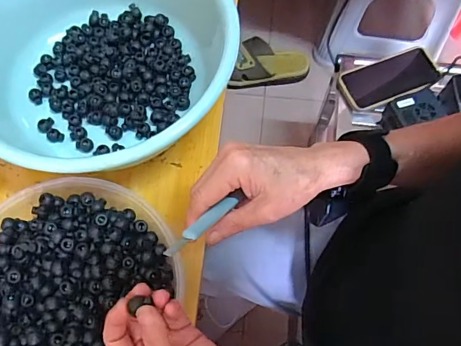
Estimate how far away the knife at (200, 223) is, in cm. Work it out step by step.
Edge pixels: (166, 255), (242, 192)
Physical size across the view: about 7.6 cm
Size in the image = sqrt((242 - 166)^2 + (255 - 192)^2) = 99 px
Focal length: about 420 px
Depth = focal length * physical size / size in the image = 420 * 7.6 / 99 = 32.2 cm
